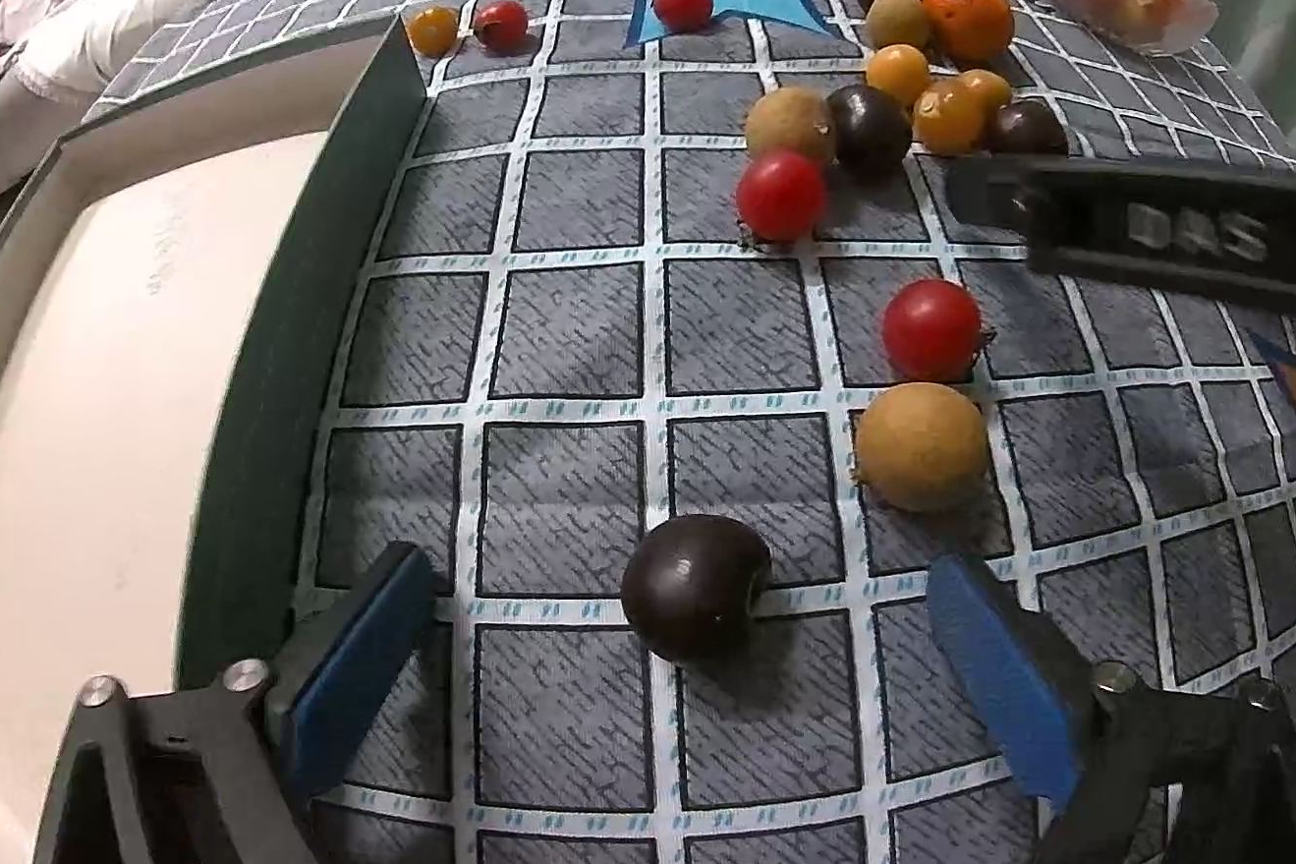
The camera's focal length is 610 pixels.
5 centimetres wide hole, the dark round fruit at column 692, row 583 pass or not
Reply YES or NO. YES.
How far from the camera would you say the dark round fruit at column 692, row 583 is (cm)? About 9.2 centimetres from the camera.
